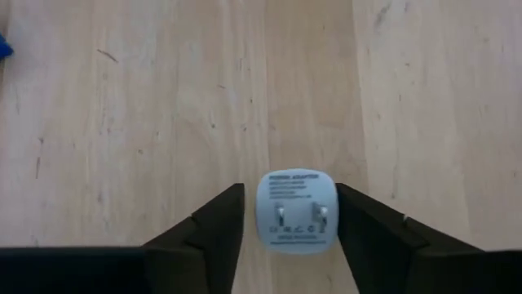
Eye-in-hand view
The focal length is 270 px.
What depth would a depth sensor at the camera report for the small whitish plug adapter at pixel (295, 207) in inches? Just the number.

3.9

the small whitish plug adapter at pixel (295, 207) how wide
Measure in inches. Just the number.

1.2

